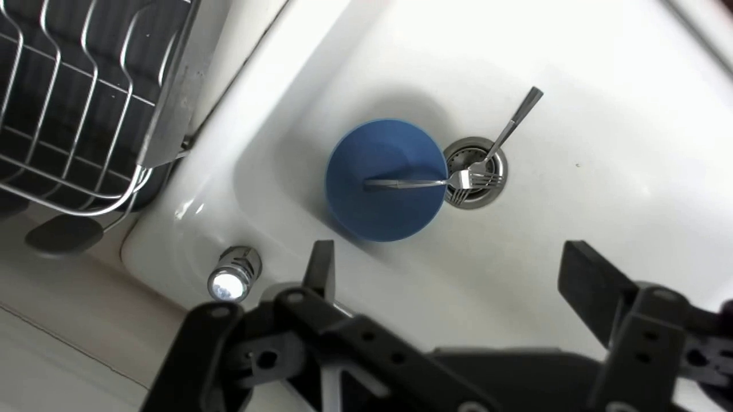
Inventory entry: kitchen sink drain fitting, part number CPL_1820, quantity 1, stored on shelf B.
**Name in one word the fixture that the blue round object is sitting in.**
sink

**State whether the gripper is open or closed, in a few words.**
The gripper is open.

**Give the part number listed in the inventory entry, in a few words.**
CPL_1820

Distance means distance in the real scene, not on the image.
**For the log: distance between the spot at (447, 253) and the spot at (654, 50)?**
That's roughly 380 millimeters.

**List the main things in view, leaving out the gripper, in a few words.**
sink, blue bowl, two forks, drain, dish rack, faucet

